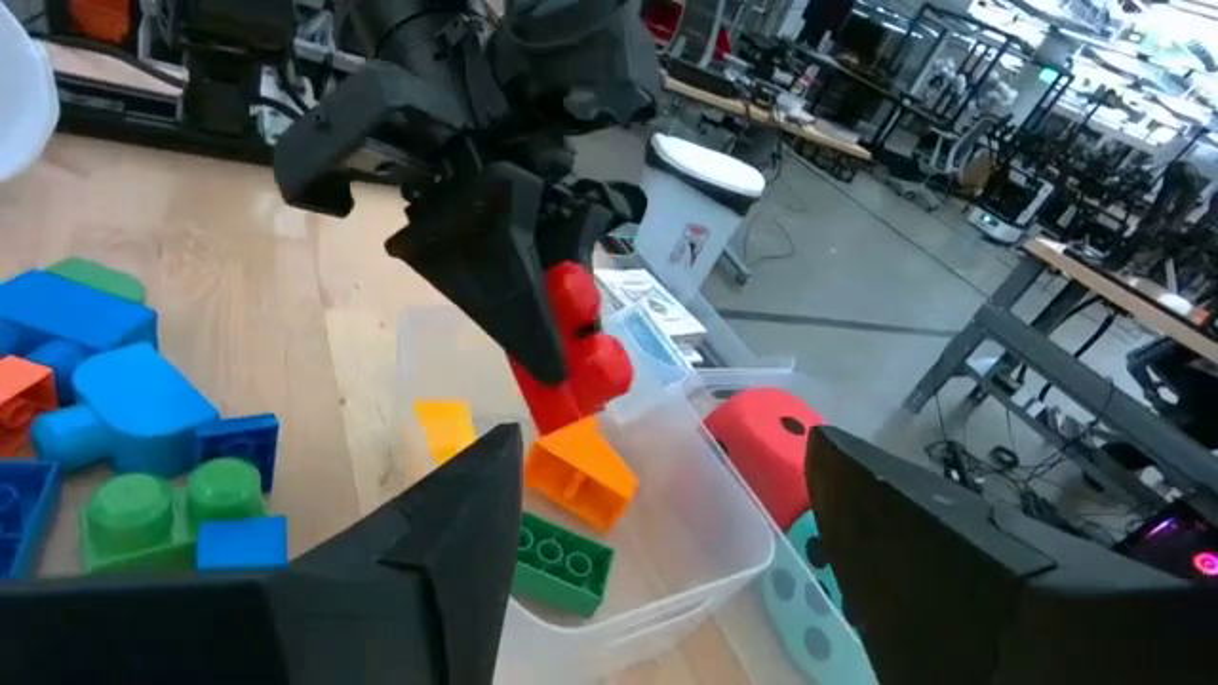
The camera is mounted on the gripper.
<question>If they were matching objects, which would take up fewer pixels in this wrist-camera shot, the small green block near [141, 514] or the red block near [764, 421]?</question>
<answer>the red block</answer>
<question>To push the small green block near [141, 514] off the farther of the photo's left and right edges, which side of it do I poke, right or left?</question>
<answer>left</answer>
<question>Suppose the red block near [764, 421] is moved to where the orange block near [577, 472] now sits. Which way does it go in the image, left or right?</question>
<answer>left</answer>
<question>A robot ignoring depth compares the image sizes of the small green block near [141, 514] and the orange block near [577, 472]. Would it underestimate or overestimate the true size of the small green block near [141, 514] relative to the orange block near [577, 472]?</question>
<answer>overestimate</answer>
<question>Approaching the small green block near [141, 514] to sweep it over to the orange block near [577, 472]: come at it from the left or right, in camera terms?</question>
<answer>left</answer>
